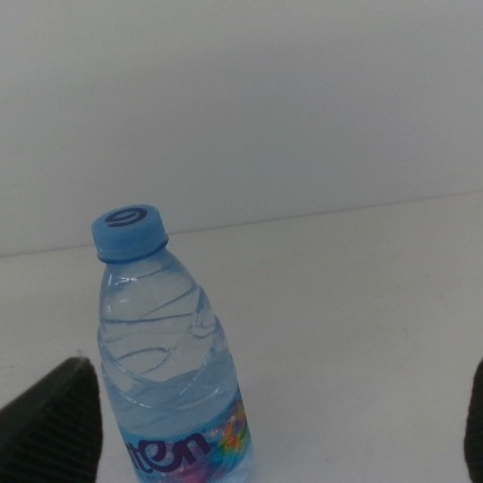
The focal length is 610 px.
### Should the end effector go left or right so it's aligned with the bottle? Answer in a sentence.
I'm going with left.

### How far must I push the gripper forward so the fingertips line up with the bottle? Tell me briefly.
Still 14.3 cm.

